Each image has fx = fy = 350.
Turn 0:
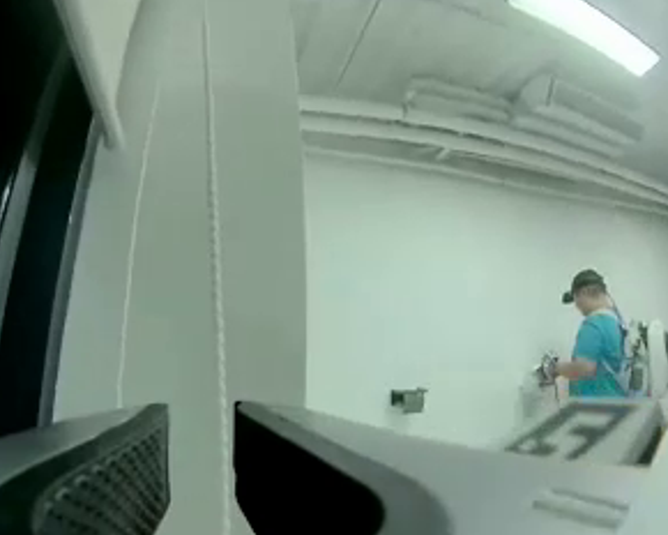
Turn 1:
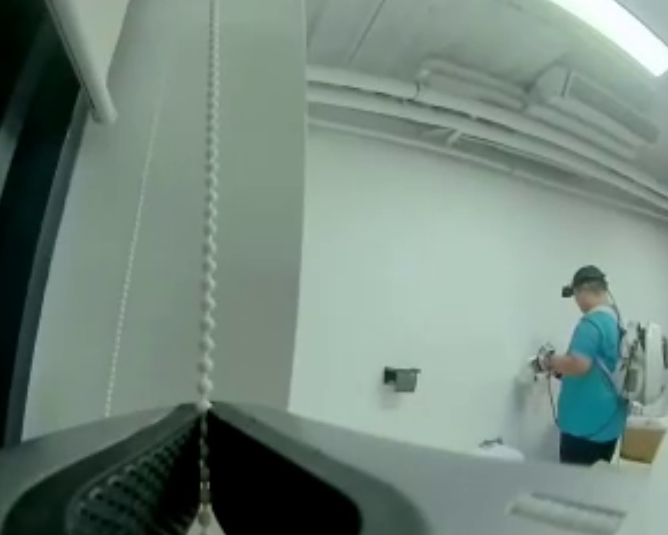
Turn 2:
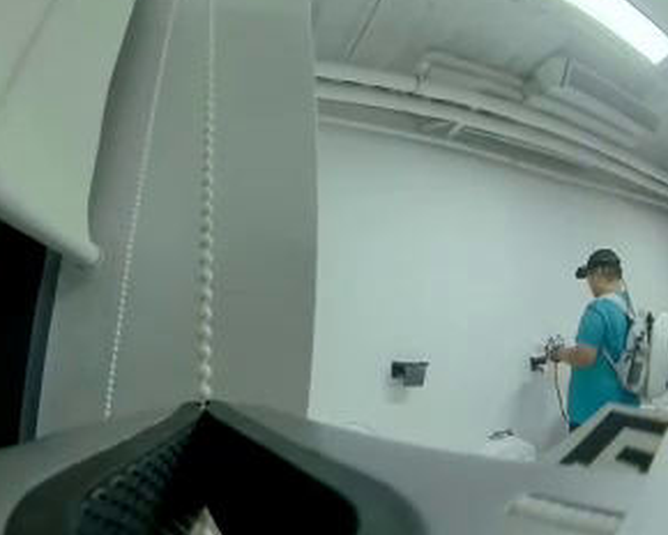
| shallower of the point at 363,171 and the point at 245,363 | the point at 245,363 |
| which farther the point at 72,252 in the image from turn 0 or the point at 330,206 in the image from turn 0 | the point at 330,206 in the image from turn 0 |
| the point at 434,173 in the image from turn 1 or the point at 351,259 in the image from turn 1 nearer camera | the point at 351,259 in the image from turn 1 |
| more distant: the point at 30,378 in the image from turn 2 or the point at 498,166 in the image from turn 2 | the point at 498,166 in the image from turn 2 |
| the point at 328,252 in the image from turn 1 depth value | 2.15 m |
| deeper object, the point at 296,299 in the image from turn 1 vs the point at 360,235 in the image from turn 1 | the point at 360,235 in the image from turn 1 |
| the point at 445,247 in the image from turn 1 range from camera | 2.49 m |
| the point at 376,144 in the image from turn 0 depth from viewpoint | 2.37 m |
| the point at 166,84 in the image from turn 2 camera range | 0.29 m |
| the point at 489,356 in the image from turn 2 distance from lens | 2.48 m |
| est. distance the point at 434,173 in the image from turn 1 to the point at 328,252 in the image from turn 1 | 1.04 m |
